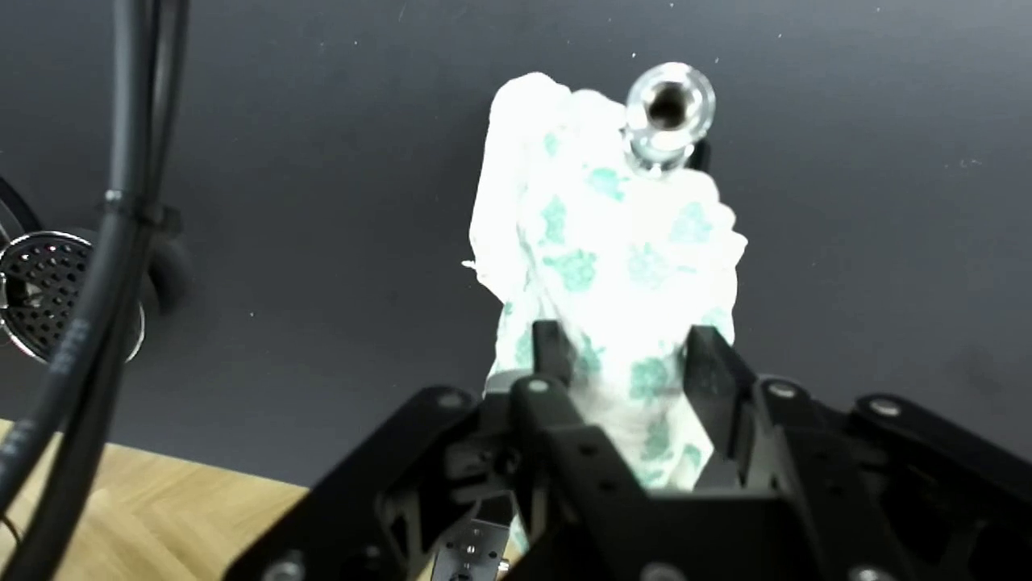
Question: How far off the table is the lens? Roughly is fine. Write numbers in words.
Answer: thirty-five centimetres

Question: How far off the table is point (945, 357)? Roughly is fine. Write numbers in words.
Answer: zero centimetres

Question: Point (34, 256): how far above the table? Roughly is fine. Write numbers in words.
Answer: three centimetres

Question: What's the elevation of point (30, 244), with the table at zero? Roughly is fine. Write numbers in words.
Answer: three centimetres

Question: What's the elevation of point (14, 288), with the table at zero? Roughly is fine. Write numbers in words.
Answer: three centimetres

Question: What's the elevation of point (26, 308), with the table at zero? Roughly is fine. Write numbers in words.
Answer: three centimetres

